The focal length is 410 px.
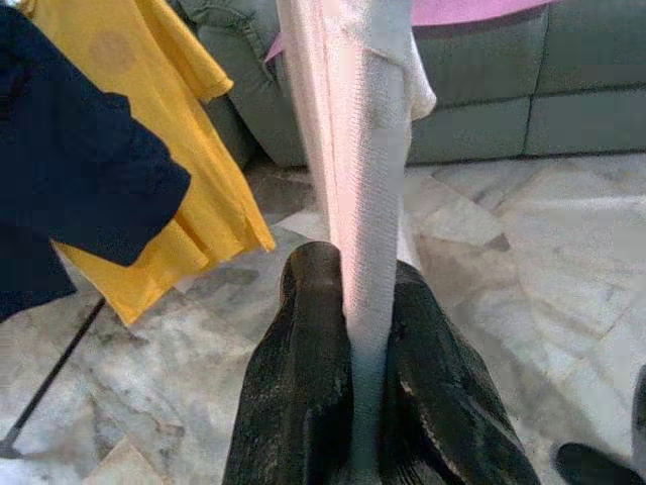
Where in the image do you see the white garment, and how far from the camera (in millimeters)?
(358,181), 61 millimeters

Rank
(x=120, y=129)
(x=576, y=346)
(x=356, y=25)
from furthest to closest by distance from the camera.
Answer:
1. (x=576, y=346)
2. (x=120, y=129)
3. (x=356, y=25)

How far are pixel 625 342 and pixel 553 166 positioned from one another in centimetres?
45.7

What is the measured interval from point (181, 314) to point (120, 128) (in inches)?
21.85

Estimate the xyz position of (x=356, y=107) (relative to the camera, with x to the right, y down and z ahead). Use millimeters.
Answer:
(5, -20, 61)

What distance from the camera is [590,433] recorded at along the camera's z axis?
0.64m

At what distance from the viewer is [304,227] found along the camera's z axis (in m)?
1.08

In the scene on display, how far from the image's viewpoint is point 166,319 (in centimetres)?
101.3

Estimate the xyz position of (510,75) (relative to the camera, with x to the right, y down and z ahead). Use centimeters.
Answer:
(37.3, -33.6, 81.4)

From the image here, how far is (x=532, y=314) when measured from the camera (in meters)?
0.79

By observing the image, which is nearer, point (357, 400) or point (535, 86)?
point (357, 400)

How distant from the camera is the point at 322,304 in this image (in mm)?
67

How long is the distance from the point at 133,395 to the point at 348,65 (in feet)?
3.30

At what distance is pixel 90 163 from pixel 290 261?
588 mm

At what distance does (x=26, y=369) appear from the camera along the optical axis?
103.8 cm

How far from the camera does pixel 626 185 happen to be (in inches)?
36.05

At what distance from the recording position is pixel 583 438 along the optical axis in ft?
2.08

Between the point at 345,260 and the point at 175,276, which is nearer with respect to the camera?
the point at 345,260
